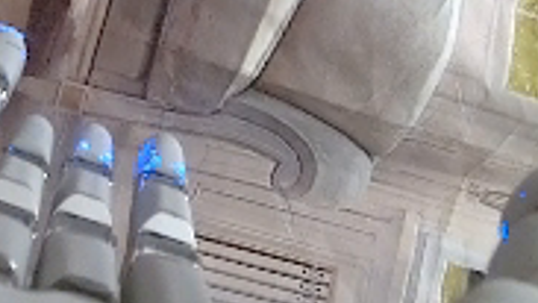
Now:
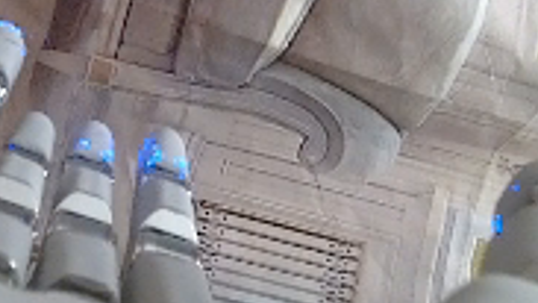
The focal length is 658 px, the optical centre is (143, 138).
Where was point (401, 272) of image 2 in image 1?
[371, 297]
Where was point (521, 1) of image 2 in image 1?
[490, 30]
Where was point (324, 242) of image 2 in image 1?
[299, 268]
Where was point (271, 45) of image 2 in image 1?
[243, 72]
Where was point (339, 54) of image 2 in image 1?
[310, 81]
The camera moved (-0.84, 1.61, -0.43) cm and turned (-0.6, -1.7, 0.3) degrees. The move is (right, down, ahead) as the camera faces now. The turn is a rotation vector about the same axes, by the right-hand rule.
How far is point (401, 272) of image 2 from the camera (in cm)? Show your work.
Match in image 1: (371, 297)
Lens distortion: small, but non-square pixels can throw off triangulation
Estimated depth: about 67.0 cm
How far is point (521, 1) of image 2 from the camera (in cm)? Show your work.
Match in image 1: (490, 30)
Lens distortion: small, but non-square pixels can throw off triangulation
Estimated depth: about 60.4 cm
